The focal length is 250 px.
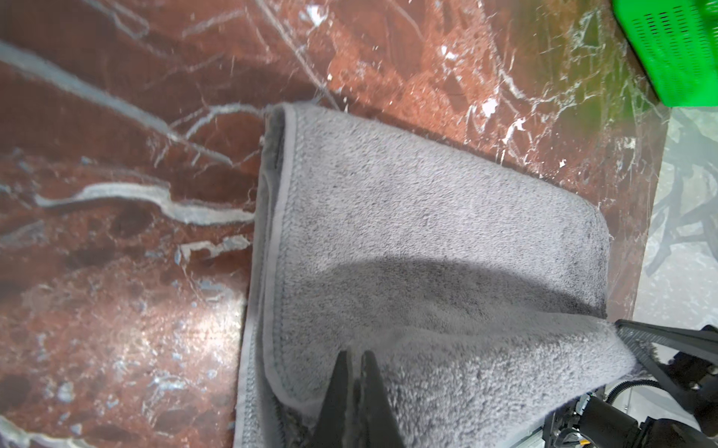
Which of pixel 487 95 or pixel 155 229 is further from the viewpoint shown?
pixel 487 95

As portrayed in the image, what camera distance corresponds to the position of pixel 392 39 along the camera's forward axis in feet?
0.591

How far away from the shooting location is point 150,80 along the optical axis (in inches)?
4.75

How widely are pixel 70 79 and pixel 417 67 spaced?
19.7 centimetres

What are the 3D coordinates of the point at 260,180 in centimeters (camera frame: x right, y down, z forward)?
(-5.7, -2.3, 14.7)

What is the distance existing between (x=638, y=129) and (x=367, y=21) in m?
0.536

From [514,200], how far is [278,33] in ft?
0.743

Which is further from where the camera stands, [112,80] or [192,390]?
[192,390]

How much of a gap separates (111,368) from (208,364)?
43 mm

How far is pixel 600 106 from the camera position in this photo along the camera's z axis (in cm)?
35.0

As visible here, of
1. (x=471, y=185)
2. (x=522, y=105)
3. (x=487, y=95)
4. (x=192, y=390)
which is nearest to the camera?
(x=192, y=390)

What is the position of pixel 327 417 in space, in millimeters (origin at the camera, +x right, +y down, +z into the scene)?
(-8, 47, 65)

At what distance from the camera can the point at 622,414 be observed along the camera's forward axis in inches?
14.72

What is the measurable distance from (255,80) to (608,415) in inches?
23.68

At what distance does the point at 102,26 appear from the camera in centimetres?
11.1

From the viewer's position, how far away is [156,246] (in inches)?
5.08

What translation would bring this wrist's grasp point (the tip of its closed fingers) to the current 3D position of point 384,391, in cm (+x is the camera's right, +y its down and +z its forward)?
(0.8, -0.5, -2.1)

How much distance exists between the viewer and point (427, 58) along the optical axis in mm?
197

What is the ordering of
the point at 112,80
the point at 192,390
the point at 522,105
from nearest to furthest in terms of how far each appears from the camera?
the point at 112,80, the point at 192,390, the point at 522,105

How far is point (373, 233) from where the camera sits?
16.2 centimetres

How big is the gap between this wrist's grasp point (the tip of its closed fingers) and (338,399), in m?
0.025

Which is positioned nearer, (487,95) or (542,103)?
(487,95)

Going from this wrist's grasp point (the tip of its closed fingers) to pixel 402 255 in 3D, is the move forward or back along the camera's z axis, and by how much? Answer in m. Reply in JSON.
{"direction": "forward", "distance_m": 0.078}

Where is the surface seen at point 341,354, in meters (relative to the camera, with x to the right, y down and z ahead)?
(-0.006, 0.044, 0.089)

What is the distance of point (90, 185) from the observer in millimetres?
115

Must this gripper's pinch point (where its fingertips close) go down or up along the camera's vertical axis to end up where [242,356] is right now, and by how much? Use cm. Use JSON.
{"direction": "down", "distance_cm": 2.6}

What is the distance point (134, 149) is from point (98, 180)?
2.0 cm
